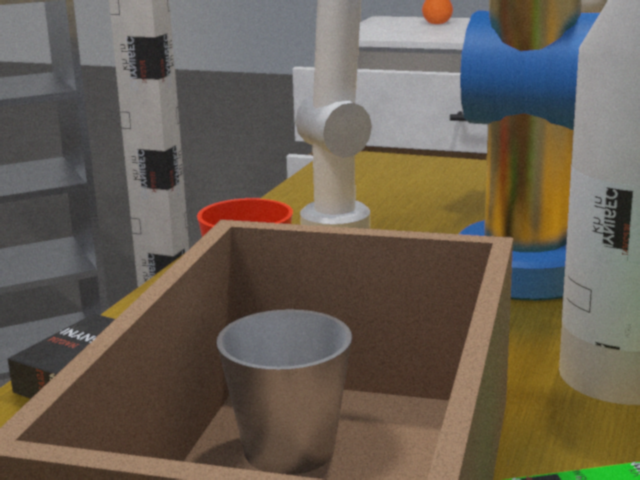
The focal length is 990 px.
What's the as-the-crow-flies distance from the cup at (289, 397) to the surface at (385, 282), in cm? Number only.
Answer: 12.4
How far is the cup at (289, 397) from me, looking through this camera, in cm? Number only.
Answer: 57.1
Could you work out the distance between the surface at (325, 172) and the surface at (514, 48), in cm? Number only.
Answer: 23.1
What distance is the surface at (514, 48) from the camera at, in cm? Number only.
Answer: 78.7
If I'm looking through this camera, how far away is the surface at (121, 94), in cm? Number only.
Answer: 215.6
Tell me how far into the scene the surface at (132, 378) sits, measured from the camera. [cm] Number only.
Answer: 53.6
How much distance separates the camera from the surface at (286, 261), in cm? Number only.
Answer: 67.3
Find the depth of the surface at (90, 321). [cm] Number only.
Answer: 75.5
